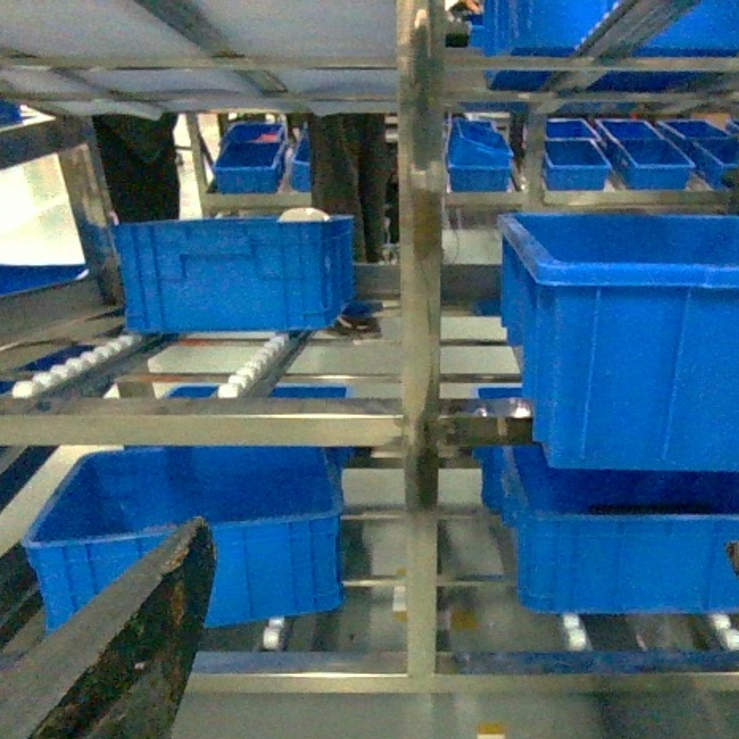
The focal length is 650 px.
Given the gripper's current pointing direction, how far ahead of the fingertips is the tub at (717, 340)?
36.8 cm
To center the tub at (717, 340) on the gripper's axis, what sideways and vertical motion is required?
right by 21.1 cm, then down by 14.3 cm
